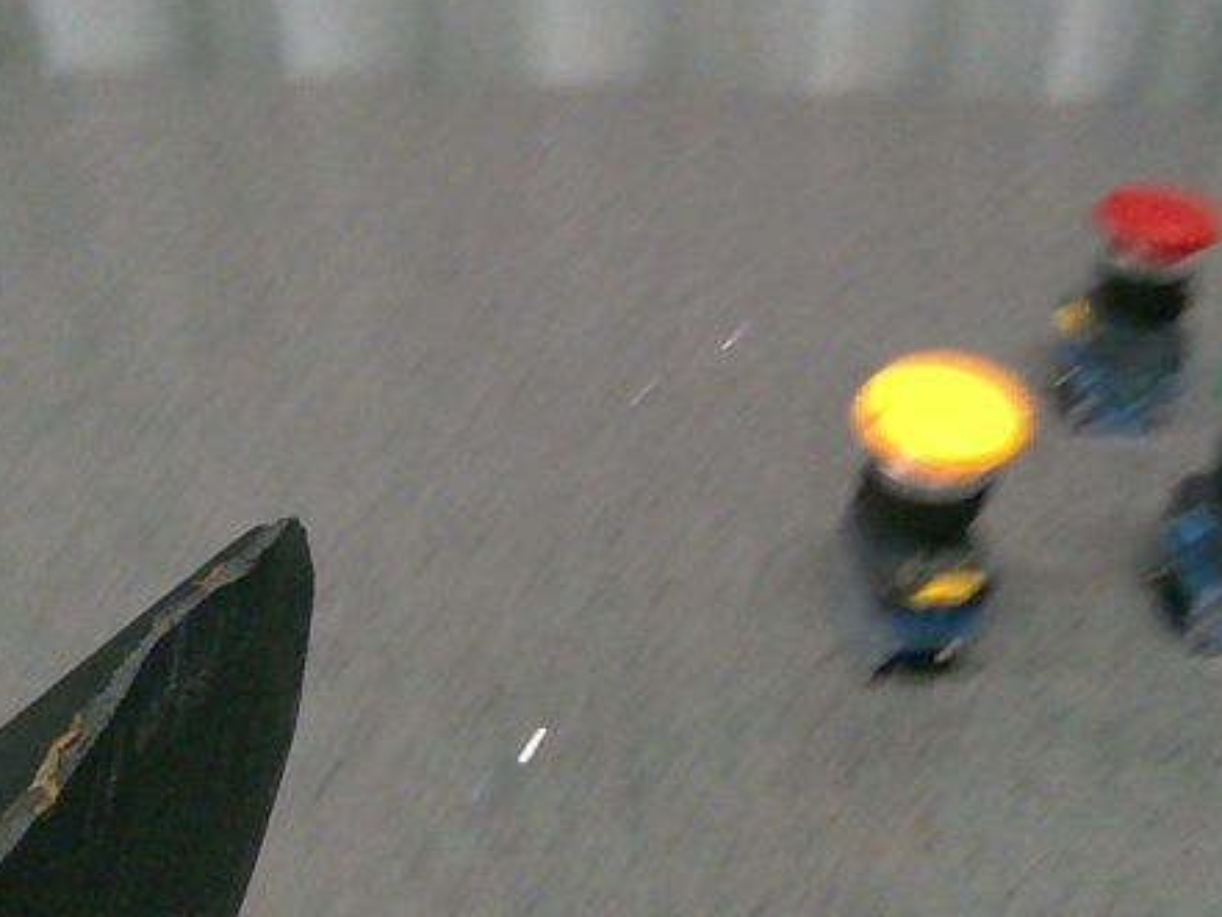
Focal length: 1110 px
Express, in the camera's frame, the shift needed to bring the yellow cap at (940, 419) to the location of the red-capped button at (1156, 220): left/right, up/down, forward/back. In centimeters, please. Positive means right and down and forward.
(9.0, -5.3, 8.7)

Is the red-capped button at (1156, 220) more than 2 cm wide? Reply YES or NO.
YES

